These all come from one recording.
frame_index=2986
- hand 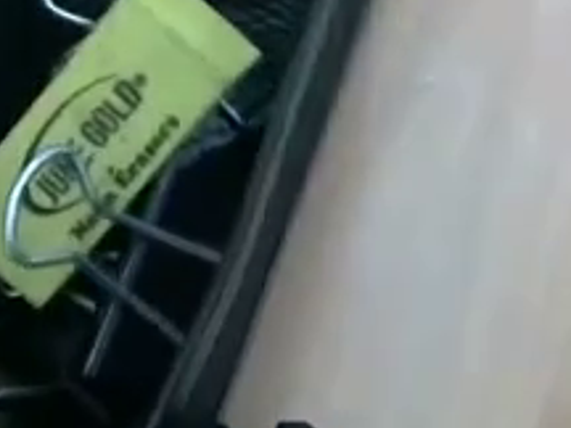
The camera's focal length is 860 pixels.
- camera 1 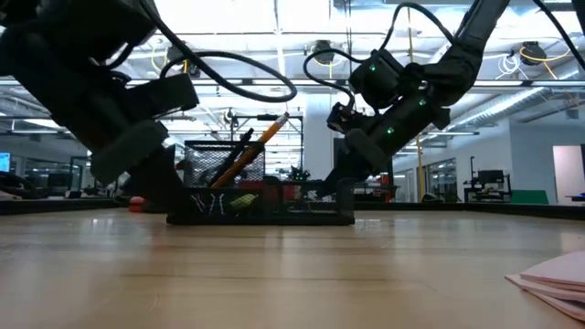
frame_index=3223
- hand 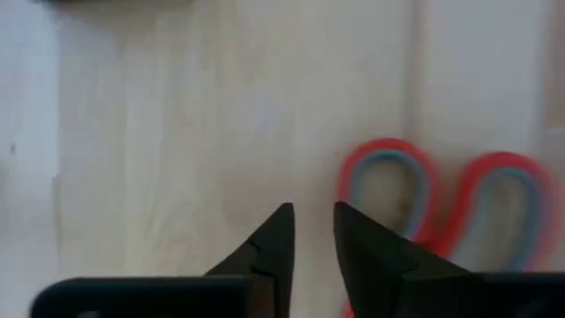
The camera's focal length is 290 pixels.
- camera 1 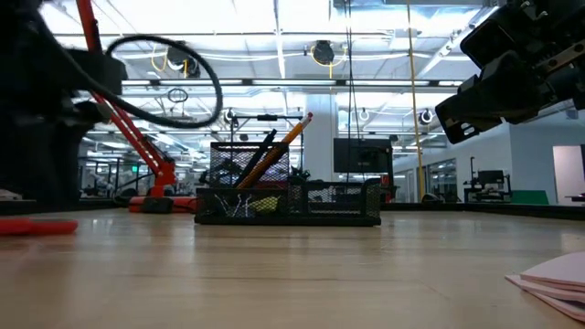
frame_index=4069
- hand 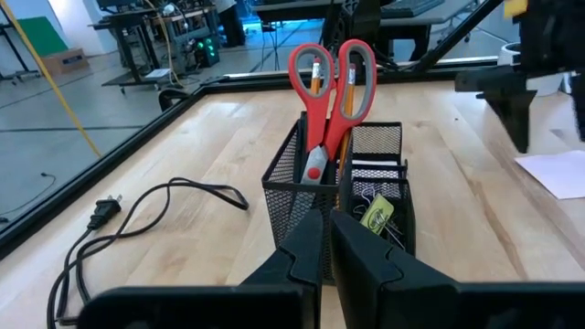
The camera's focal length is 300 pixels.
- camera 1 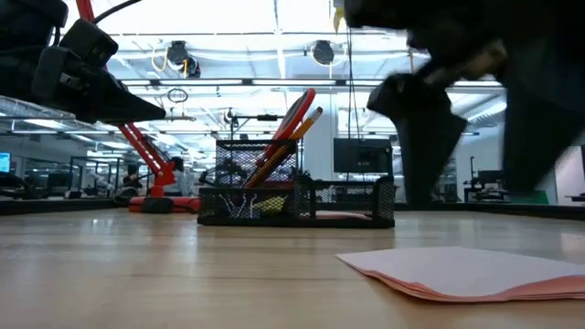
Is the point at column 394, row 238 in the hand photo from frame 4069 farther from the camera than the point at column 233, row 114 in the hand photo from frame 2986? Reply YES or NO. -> YES
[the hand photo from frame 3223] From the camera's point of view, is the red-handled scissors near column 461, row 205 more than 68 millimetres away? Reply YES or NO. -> YES
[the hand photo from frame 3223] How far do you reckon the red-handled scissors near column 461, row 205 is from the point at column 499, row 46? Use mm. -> 68
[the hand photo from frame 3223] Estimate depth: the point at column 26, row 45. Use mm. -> 176
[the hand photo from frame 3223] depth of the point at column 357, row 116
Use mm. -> 132
